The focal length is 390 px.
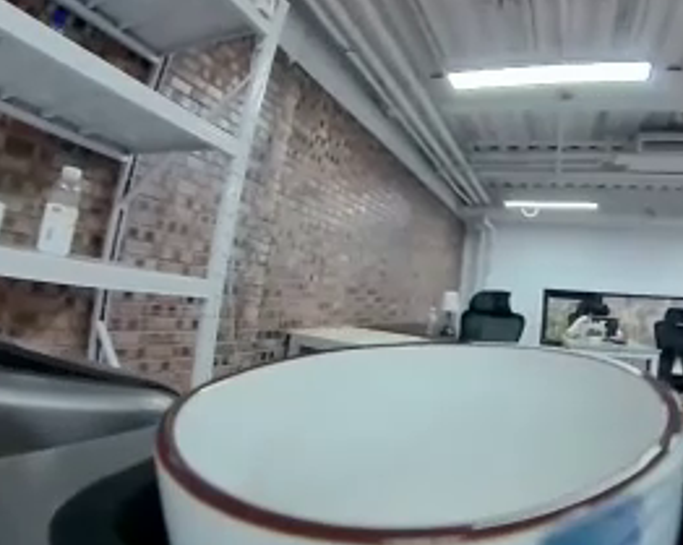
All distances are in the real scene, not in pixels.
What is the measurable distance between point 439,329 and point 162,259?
2.226 meters

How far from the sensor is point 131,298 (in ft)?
5.113

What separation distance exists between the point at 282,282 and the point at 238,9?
156.4 cm

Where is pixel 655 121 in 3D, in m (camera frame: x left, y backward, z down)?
(-2.797, -2.662, -1.338)

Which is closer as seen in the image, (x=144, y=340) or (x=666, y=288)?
(x=144, y=340)

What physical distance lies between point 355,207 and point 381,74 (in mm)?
999

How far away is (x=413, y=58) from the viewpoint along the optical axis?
2765mm

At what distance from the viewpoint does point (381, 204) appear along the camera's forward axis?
3300 millimetres

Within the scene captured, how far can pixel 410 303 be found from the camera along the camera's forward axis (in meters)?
4.042

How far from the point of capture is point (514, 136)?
3693mm

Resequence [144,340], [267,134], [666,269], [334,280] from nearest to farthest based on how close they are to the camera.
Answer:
[144,340] → [267,134] → [334,280] → [666,269]

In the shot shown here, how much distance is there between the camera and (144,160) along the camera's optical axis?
147.4 cm

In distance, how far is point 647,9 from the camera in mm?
1570

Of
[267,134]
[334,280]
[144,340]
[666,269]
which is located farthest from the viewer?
[666,269]

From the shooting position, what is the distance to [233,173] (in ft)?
3.812

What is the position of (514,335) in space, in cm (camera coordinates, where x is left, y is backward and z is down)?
(-103.6, -224.0, 40.3)

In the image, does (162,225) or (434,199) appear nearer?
(162,225)

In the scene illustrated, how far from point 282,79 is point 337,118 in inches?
23.72

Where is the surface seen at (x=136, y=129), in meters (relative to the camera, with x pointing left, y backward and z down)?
(0.605, -1.073, -0.395)

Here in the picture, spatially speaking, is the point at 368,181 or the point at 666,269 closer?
the point at 368,181

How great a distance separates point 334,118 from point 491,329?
175.6 centimetres

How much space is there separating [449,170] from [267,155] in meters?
2.486

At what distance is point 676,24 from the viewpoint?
1587 millimetres
